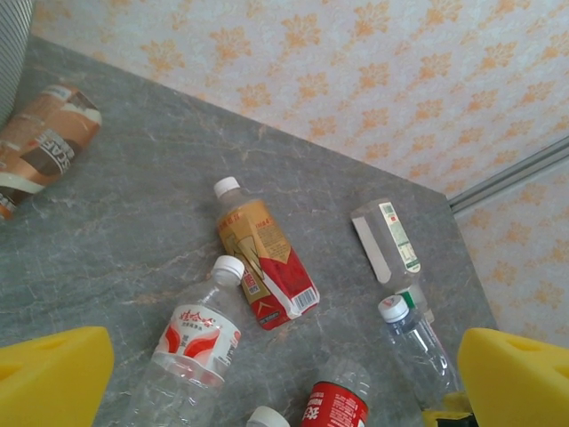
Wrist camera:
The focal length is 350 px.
**If this photo were mirrored by mistake, on which side of the bottle at (179, 389) would the red-and-white label at (334, 406) appear, left or right?**
left

**A tool is carried from the red-and-white label at (334, 406) straight over to the bottle at (179, 389). Does it head right or left in the picture?**
left

